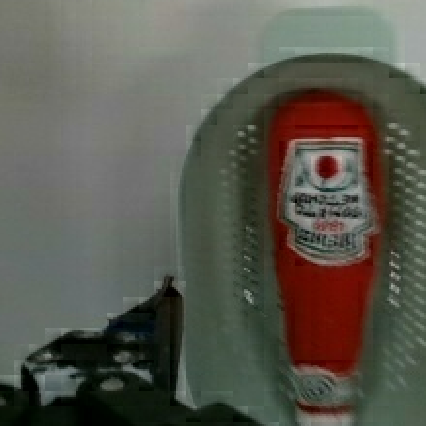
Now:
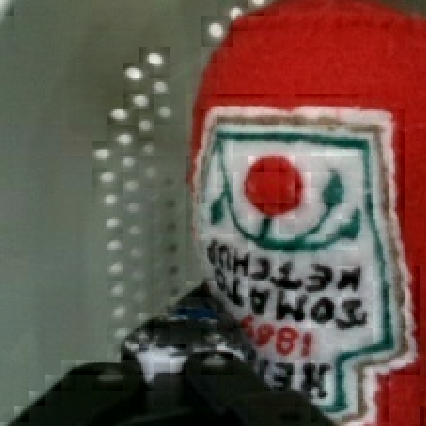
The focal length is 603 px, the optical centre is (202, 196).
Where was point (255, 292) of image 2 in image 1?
moved
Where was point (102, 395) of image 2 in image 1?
on the gripper
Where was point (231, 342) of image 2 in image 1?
on the gripper
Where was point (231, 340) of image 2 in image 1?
on the gripper
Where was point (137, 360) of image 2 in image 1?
on the gripper
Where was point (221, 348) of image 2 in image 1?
on the gripper
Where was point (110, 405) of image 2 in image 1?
on the gripper
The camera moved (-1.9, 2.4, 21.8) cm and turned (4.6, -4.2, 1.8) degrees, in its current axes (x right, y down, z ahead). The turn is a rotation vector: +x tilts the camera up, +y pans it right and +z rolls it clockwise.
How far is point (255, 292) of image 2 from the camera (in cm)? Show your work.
In image 1: it moved, so can't triangulate
Depth by eye: about 13.6 cm
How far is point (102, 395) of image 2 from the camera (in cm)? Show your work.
In image 1: it moves with the camera, so can't triangulate
Depth by eye: about 9.9 cm
